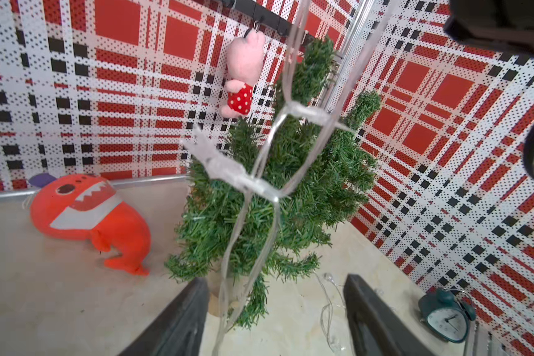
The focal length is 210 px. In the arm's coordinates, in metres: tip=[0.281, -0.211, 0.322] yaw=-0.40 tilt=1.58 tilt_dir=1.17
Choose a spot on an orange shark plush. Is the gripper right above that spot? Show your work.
Orange shark plush: pixel (78, 210)
Spot straight below the gripper: below the picture
Error right in the picture ~ -0.263 m
Error up in the picture ~ 0.210 m
Picture right, in the arm's axes = (cos(yaw), sin(yaw)) = (cos(-0.40), sin(-0.40)) = (0.921, -0.389)
Picture up, in the arm's axes = (-sin(yaw), cos(yaw)) = (0.389, 0.921)
Move = error right * picture right + error up * picture up = -0.263 * (0.921, -0.389) + 0.210 * (0.389, 0.921) = (-0.161, 0.296) m
Target = tip + move = (0.281, -0.211) + (-0.161, 0.296) = (0.120, 0.085) m
Length of the move = sqrt((-0.161)**2 + 0.296**2) = 0.337 m
Lined up (within 0.02 m)? 0.337 >= 0.02, so no
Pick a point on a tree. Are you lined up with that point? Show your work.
Tree: pixel (322, 202)
Spot straight below the gripper: below the picture
Error right in the picture ~ 0.146 m
Error up in the picture ~ 0.294 m
Picture right, in the arm's axes = (cos(yaw), sin(yaw)) = (cos(-0.40), sin(-0.40)) = (0.921, -0.389)
Picture up, in the arm's axes = (-sin(yaw), cos(yaw)) = (0.389, 0.921)
Move = error right * picture right + error up * picture up = 0.146 * (0.921, -0.389) + 0.294 * (0.389, 0.921) = (0.249, 0.214) m
Target = tip + move = (0.281, -0.211) + (0.249, 0.214) = (0.530, 0.003) m
Length of the move = sqrt(0.249**2 + 0.214**2) = 0.328 m
Lined up (within 0.02 m)? 0.328 >= 0.02, so no
